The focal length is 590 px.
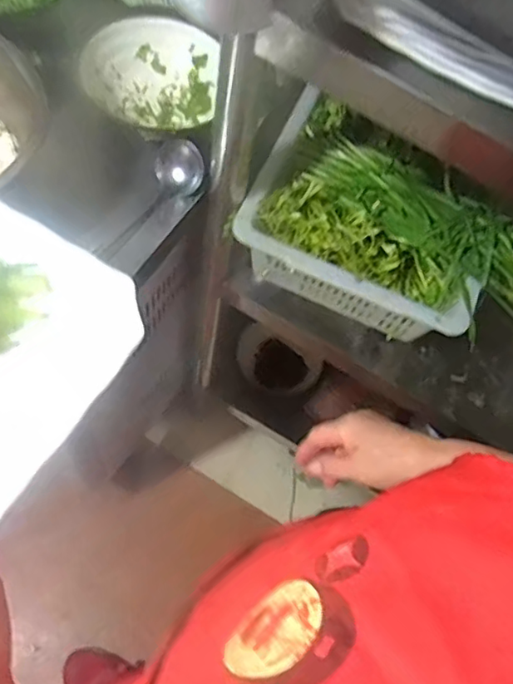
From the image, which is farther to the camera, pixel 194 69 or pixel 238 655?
pixel 194 69

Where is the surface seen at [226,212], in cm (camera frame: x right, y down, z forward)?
(-3.6, -15.9, 74.5)

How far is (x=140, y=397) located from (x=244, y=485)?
12.56 inches

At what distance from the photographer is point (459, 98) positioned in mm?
486

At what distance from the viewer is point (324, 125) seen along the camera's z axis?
0.81 m

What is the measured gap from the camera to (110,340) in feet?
1.39

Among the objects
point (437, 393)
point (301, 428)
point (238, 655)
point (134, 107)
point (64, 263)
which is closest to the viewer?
point (238, 655)

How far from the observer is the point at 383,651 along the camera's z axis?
0.22 meters

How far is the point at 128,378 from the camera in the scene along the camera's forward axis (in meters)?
1.33

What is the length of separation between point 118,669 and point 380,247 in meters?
0.95

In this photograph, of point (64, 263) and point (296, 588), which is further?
point (64, 263)

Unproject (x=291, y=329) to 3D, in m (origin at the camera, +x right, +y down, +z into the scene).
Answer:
(0.055, -0.017, 0.908)

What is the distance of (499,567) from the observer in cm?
22.4

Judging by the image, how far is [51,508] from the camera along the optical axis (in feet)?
4.20

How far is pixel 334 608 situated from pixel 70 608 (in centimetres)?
119.3

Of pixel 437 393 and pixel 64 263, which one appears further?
pixel 437 393

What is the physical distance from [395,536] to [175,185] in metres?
0.57

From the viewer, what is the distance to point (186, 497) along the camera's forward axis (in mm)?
1389

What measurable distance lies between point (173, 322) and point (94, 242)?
617 mm

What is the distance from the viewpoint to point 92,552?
130.8cm

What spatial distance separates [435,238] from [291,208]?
0.607 ft

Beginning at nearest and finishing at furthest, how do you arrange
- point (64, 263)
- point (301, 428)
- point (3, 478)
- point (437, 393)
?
point (3, 478), point (64, 263), point (437, 393), point (301, 428)

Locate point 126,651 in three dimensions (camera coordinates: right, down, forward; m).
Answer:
(-0.279, 0.673, 1.270)
